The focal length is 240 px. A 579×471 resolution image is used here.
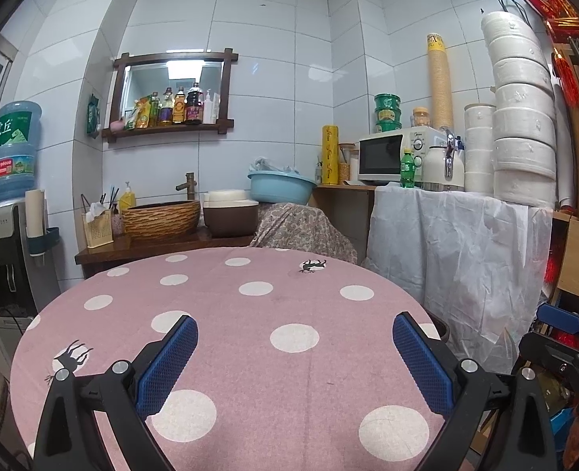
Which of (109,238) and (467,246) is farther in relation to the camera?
(109,238)

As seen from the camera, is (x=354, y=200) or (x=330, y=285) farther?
(x=354, y=200)

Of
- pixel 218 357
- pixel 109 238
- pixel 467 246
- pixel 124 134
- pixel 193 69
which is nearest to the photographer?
pixel 218 357

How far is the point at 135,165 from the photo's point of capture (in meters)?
1.13

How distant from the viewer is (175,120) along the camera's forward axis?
43.44 inches

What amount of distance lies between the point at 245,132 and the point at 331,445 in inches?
57.90

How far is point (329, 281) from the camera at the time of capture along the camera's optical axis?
52.2cm

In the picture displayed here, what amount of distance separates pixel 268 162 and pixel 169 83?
2.677 ft

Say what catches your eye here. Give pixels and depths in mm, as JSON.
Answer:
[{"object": "pink table", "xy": [254, 337], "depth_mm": 319}]

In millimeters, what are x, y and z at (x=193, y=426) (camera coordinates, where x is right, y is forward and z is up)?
(-92, 162, -176)

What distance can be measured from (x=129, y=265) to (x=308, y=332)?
567mm

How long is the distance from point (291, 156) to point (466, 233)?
1146 millimetres

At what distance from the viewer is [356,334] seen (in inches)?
12.76

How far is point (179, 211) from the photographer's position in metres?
0.92

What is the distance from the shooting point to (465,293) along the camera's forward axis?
55.8 cm

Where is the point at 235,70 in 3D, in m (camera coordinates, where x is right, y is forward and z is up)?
(-0.339, 1.233, 1.029)

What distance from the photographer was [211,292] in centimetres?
46.0

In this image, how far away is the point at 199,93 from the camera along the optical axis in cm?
110.1
